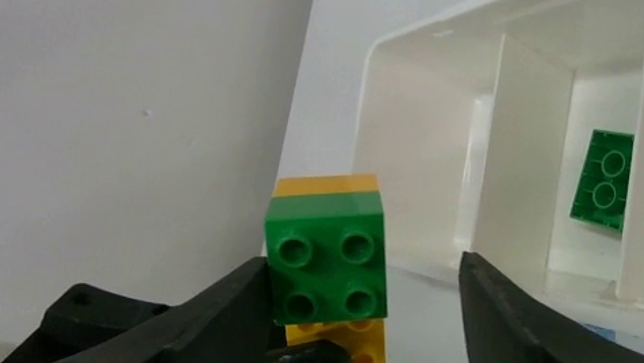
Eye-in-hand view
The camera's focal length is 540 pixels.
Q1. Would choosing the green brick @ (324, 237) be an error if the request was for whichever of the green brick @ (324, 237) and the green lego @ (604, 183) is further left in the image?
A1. no

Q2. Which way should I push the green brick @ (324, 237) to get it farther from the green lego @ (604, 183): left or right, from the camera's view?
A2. left

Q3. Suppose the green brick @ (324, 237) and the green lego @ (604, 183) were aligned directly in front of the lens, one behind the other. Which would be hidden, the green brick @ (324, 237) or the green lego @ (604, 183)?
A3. the green lego

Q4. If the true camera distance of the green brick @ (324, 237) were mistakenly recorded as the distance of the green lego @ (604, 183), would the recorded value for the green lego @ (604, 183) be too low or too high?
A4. too low

